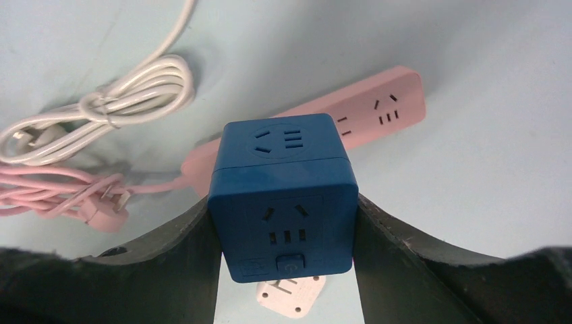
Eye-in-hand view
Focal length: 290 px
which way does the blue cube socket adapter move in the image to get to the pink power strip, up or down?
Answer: Up.
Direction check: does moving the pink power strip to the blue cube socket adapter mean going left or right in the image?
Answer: Left.
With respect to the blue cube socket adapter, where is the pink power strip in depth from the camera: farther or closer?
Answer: Farther.
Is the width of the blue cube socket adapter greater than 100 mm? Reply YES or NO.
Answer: NO.
